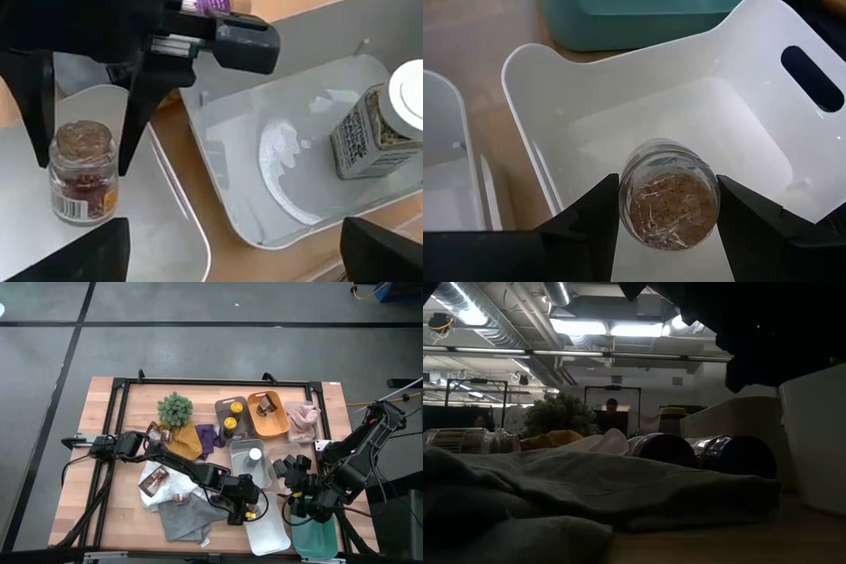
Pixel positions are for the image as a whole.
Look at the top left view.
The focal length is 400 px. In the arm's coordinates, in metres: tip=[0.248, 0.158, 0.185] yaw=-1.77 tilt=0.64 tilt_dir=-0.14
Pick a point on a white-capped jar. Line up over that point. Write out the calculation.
White-capped jar: at (388, 121)
Where the gripper would land: (227, 263)
Offset right in the picture ≈ 0.093 m
Offset up in the picture ≈ 0.076 m
Picture right, in the arm's axes = (cos(yaw), sin(yaw)) = (cos(-1.77), sin(-1.77)) = (-0.198, -0.980)
Picture up, in the arm's axes = (-sin(yaw), cos(yaw)) = (0.980, -0.198)
Move = offset right × picture right + offset up × picture up = 0.093 × (-0.198, -0.980) + 0.076 × (0.980, -0.198) = (0.056, -0.106) m
New position = tip + move = (0.248, 0.158) + (0.056, -0.106) = (0.304, 0.052) m
Length of the move = √(0.056² + (-0.106)²) = 0.120 m
Lined up to begin with (within 0.02 m)? 0.120 ≥ 0.02, so no
